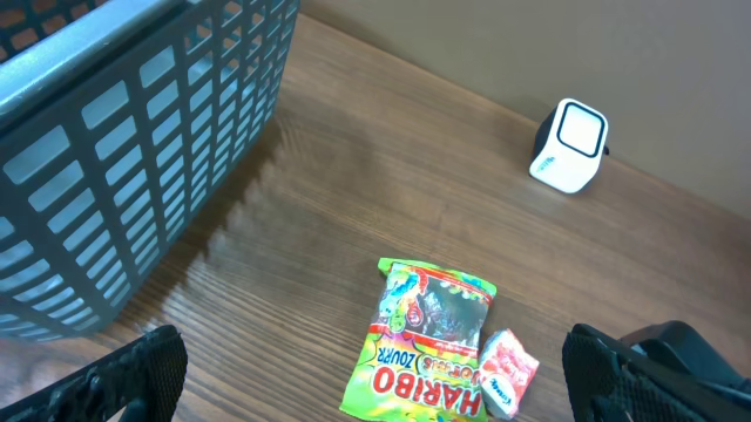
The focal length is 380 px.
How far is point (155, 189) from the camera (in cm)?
26.6
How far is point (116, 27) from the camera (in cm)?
15.3
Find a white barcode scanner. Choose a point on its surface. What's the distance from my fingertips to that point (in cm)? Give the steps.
Where the fingertips would meet: pixel (373, 346), depth: about 9.5 cm
White barcode scanner: pixel (572, 133), depth: about 58.2 cm
Ahead = object depth - fingertip depth = 58.2 - 9.5 = 48.7 cm
Right of the fingertips: about 30.1 cm
Down from the fingertips: about -15.5 cm
Total distance = sqrt(ahead^2 + right^2 + down^2) = sqrt(48.7^2 + 30.1^2 + (-15.5)^2) = 59.3 cm
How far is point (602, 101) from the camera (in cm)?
64.3
